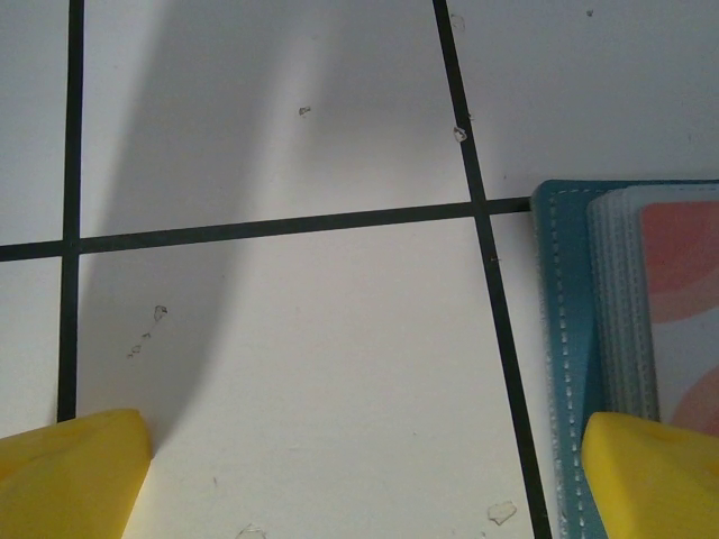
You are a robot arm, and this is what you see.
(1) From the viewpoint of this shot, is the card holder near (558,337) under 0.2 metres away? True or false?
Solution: true
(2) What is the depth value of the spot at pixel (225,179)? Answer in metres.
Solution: 0.110 metres
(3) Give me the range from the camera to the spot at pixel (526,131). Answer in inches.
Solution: 4.7 inches
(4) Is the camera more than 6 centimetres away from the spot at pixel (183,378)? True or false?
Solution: true
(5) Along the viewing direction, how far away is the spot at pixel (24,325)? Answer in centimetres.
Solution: 9.9 centimetres
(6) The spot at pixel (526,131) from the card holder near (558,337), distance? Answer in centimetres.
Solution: 5.5 centimetres
